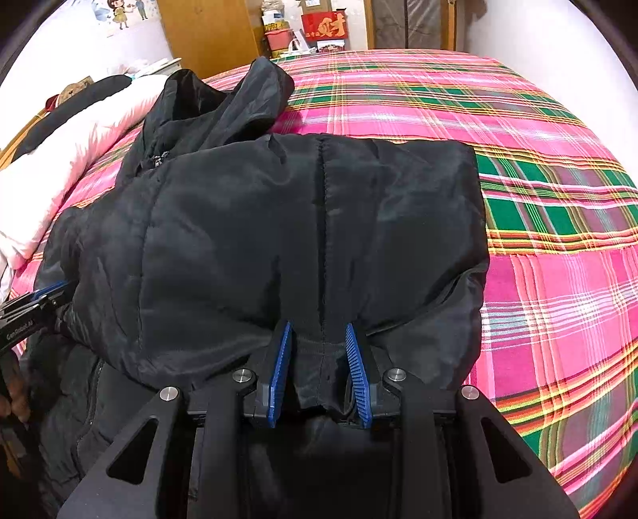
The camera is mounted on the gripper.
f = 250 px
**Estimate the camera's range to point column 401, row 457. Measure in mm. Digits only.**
44

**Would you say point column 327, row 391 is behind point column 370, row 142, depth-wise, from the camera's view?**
No

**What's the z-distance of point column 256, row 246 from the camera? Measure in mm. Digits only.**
112

